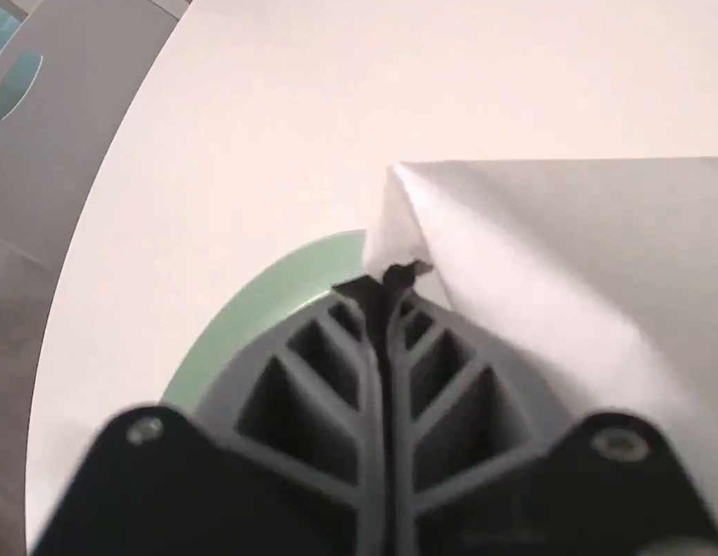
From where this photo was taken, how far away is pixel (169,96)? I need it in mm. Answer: 564 mm
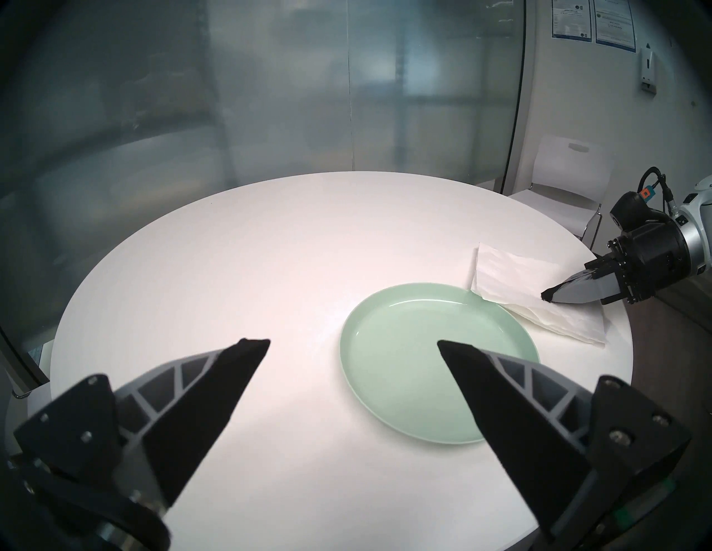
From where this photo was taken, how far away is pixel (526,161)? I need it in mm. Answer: 1831 mm
